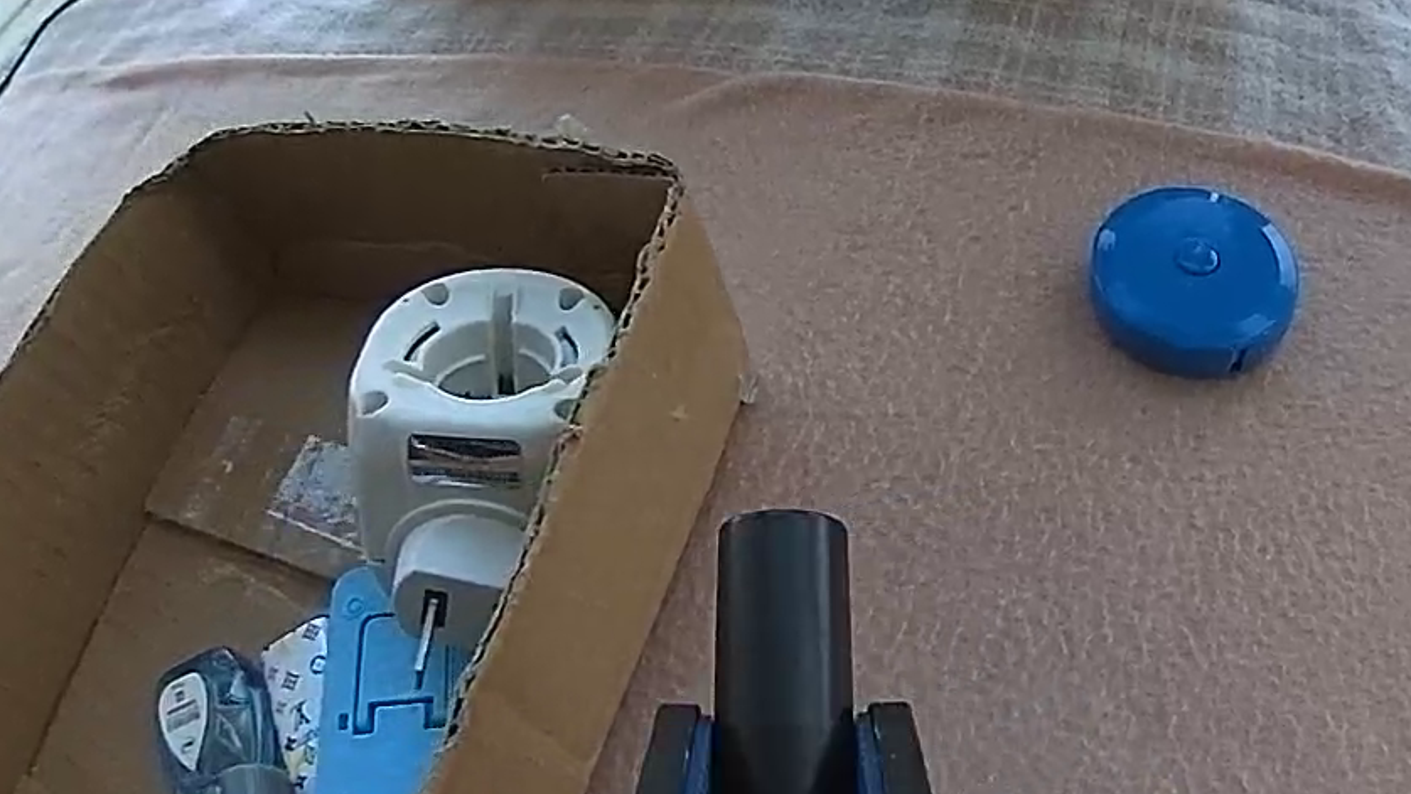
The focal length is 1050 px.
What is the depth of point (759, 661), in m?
0.121
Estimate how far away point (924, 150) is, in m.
0.268
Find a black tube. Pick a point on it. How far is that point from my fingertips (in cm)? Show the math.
Where the fingertips would meet: pixel (789, 753), depth ≈ 12.9 cm
Black tube: pixel (781, 713), depth ≈ 11.8 cm
Ahead = object depth − fingertip depth = 11.8 − 12.9 = -1.1 cm
Right of the fingertips ≈ -0.1 cm
Down from the fingertips ≈ -0.8 cm
Total distance = √(ahead² + right² + down²) = √((-1.1)² + (-0.1)² + (-0.8)²) = 1.4 cm
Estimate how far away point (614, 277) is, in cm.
22.5
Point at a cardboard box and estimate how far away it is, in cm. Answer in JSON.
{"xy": [609, 511], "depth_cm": 17.6}
